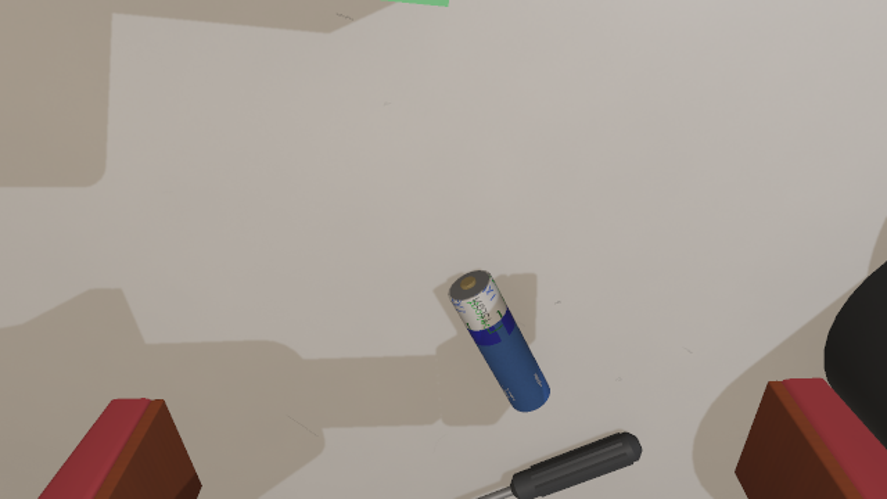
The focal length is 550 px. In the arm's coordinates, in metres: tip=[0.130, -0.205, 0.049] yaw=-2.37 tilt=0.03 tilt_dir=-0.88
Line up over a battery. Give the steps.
Battery: at (499, 340)
Spot straight below the gripper: (455, 234)
Error right in the image ≈ 0.012 m
Error up in the image ≈ -0.030 m
Image right, in the arm's axes = (cos(yaw), sin(yaw)) = (cos(-2.37), sin(-2.37)) = (-0.717, -0.697)
Image up, in the arm's axes = (-sin(yaw), cos(yaw)) = (0.697, -0.717)
Move = error right × image right + error up × image up = 0.012 × (-0.717, -0.697) + (-0.030) × (0.697, -0.717) = (-0.030, 0.013) m
Target = tip + move = (0.130, -0.205) + (-0.030, 0.013) = (0.100, -0.192) m
Distance to move = √((-0.030)² + 0.013²) = 0.033 m
Lined up already (within 0.02 m)? 0.033 ≥ 0.02, so no
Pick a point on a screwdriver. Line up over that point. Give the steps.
Screwdriver: at (573, 467)
Spot straight below the gripper: (455, 234)
Error right in the image ≈ 0.040 m
Error up in the image ≈ -0.095 m
Image right, in the arm's axes = (cos(yaw), sin(yaw)) = (cos(-2.37), sin(-2.37)) = (-0.717, -0.697)
Image up, in the arm's axes = (-sin(yaw), cos(yaw)) = (0.697, -0.717)
Move = error right × image right + error up × image up = 0.040 × (-0.717, -0.697) + (-0.095) × (0.697, -0.717) = (-0.095, 0.040) m
Target = tip + move = (0.130, -0.205) + (-0.095, 0.040) = (0.035, -0.165) m
Distance to move = √((-0.095)² + 0.040²) = 0.103 m
Lined up already (within 0.02 m)? 0.103 ≥ 0.02, so no
